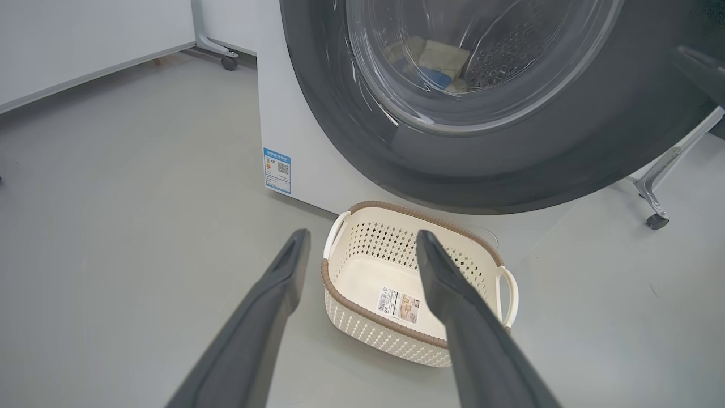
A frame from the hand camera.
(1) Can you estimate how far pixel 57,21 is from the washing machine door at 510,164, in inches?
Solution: Around 44.9in, point to point.
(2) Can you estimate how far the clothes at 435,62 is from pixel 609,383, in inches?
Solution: Around 26.2in, point to point.
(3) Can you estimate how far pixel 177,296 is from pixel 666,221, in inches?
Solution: Around 55.1in, point to point.
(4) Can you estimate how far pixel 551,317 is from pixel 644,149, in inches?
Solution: Around 16.1in, point to point.
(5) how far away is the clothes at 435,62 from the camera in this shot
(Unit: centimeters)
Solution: I'd estimate 48.9cm.
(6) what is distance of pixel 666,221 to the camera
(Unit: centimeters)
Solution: About 88.9cm.
